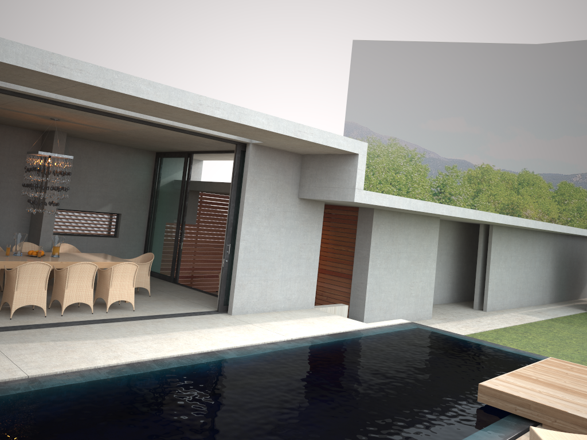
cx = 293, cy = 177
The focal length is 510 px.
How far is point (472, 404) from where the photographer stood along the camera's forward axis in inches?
236

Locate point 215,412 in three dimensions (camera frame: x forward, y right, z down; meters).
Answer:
(4.96, -0.77, 2.31)

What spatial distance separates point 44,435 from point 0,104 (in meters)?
5.88

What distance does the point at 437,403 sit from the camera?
232 inches

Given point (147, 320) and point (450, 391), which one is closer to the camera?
point (450, 391)

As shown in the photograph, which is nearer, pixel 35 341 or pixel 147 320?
pixel 35 341

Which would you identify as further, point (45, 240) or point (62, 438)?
point (45, 240)

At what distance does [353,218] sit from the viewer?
13.3 meters

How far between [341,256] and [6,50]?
32.1 ft

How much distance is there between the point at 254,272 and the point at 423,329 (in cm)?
354

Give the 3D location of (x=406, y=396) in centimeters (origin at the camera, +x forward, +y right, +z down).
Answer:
(604, 135, 261)

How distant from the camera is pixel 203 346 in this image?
23.7 feet

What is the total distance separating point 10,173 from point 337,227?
26.1 ft

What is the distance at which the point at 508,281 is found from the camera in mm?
18549

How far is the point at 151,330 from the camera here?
780 centimetres

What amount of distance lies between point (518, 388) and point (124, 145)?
10142 mm

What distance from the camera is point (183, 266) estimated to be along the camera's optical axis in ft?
48.7

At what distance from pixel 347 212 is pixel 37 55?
925cm

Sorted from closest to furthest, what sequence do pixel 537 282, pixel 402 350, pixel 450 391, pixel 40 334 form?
1. pixel 450 391
2. pixel 40 334
3. pixel 402 350
4. pixel 537 282

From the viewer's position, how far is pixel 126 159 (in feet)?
42.8

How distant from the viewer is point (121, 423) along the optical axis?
14.8ft

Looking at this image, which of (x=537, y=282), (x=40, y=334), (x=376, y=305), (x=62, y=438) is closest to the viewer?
(x=62, y=438)

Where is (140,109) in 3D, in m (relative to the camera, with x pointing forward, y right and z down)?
(7.32, -2.22, -0.98)
